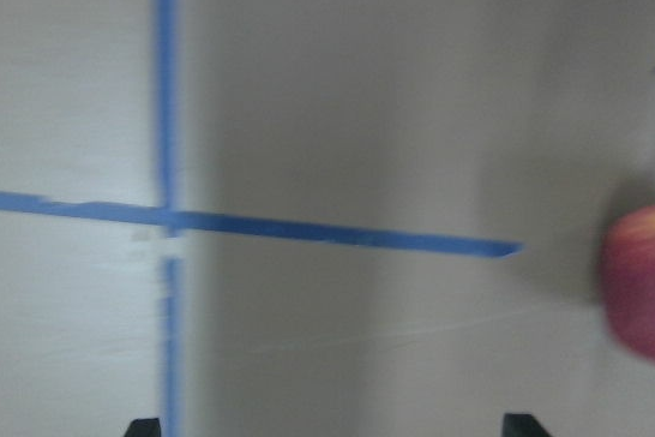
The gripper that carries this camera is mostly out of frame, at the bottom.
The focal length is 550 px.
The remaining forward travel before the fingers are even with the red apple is 13 cm.
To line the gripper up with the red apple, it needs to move 17 cm right.
